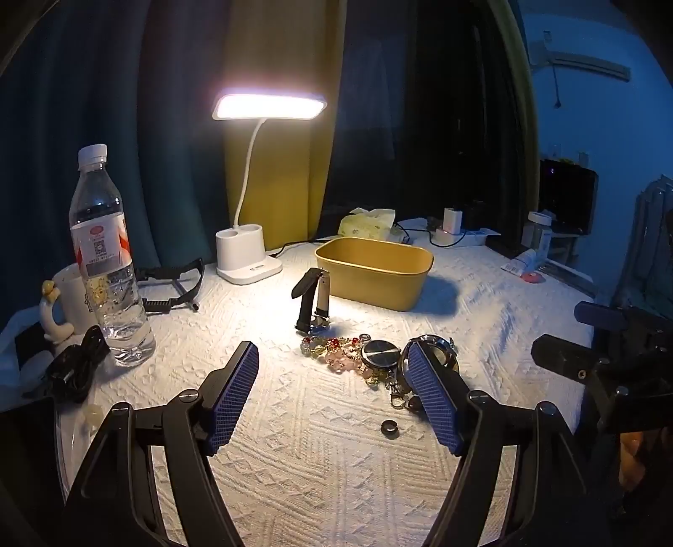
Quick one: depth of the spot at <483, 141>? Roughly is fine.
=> 92 centimetres.
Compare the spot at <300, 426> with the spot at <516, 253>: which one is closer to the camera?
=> The spot at <300, 426>.
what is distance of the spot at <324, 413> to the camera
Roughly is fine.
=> 19 centimetres.
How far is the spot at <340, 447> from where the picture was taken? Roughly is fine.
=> 16 centimetres.
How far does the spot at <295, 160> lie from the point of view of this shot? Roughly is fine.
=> 48 centimetres.
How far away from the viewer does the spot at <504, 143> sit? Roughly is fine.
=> 84 centimetres.
